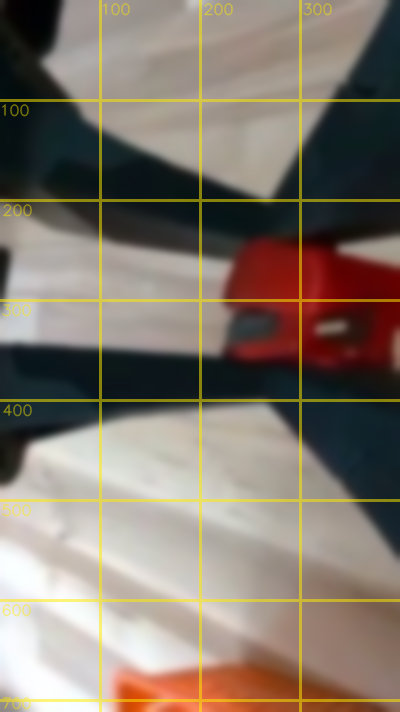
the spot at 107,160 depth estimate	12.4 cm
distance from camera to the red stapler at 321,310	9.6 cm
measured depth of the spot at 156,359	12.1 cm
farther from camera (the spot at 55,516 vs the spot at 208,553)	The spot at 55,516
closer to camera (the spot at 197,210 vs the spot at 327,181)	The spot at 327,181
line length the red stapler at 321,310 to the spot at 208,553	22.6 cm
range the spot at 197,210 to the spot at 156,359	2.8 cm
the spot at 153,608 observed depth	32.9 cm
